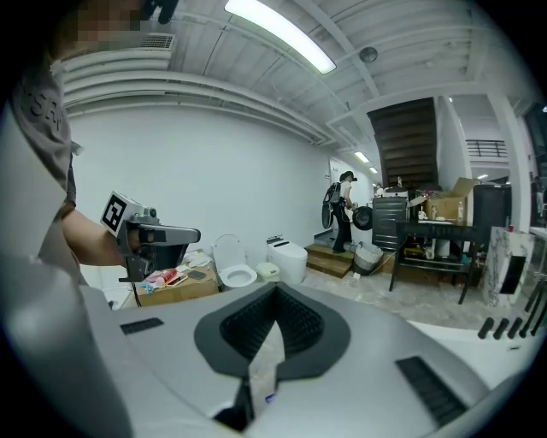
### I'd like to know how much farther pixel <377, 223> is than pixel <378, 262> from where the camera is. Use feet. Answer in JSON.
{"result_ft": 0.8}

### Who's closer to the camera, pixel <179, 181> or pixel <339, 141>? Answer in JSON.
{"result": "pixel <179, 181>"}

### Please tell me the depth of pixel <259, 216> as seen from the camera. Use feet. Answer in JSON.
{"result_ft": 6.2}

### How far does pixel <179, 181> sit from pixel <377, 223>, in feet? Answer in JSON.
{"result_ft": 9.0}

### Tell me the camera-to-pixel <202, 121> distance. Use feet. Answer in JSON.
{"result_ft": 4.3}

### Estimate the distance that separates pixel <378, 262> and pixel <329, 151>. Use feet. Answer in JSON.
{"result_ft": 9.9}

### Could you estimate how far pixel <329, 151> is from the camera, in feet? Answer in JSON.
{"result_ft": 10.5}

